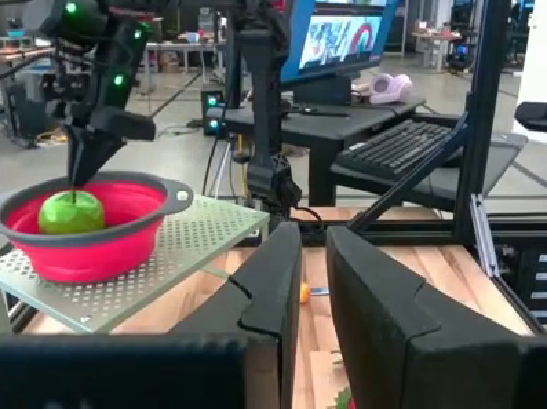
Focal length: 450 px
Operator: Vertical offset of the red colander at (x=80, y=258) w.r.t. gripper axis, tool frame.
A: down by 17 cm
B: up by 17 cm
Robot: A
Operator: Find the depth of the shiny green apple at (x=70, y=214).
A: 44 cm
B: 67 cm
Robot: A
Operator: The red colander at (x=80, y=258) sideways from the fingers: how far?
A: left by 19 cm
B: right by 19 cm
Robot: A
